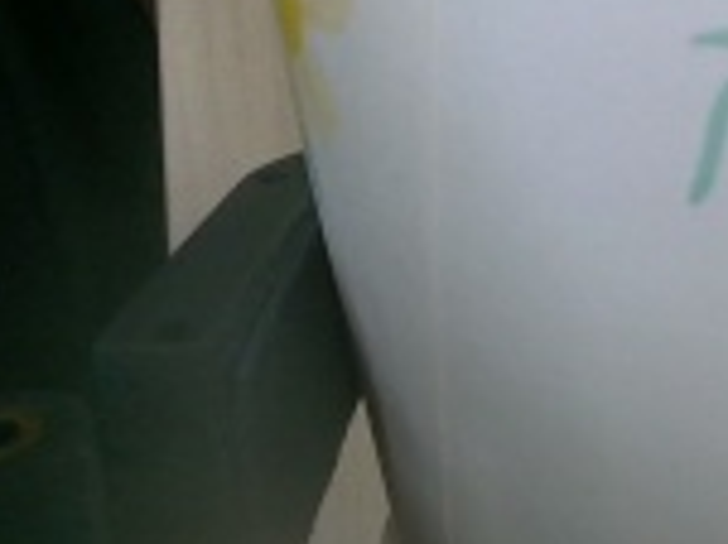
Guess how far point (x=407, y=26) is from the lens. 6.0 cm
Need depth of point (x=580, y=527) from the camera. 6.2 cm
Distance of point (x=224, y=21) from the lens? 20.9 cm
From this vantage point, how far off is point (x=2, y=122)? 28.3 cm
Depth estimate for point (x=214, y=387), please. 6.9 cm
How far are point (x=214, y=387) and point (x=224, y=21) from each other? 15.2 cm
Quick one: depth of point (x=224, y=2)? 21.0 cm
